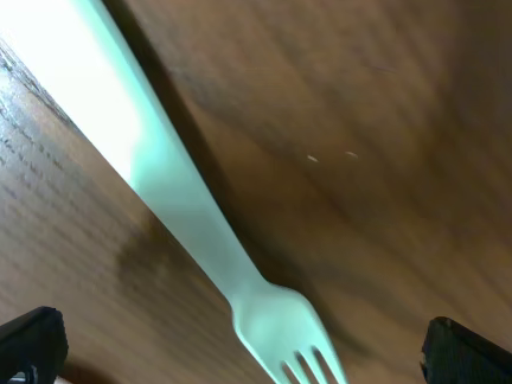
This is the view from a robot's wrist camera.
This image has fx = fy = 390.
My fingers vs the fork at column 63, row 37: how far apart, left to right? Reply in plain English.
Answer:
Roughly 4.1 cm to the left for the fork at column 63, row 37.
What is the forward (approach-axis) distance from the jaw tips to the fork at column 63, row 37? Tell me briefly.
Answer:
I'd say 2.5 cm.
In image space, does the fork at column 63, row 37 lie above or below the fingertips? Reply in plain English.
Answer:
In the image, the fork at column 63, row 37 is above the fingertips.
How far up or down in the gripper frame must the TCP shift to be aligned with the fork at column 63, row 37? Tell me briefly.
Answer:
Move 6.9 cm up.
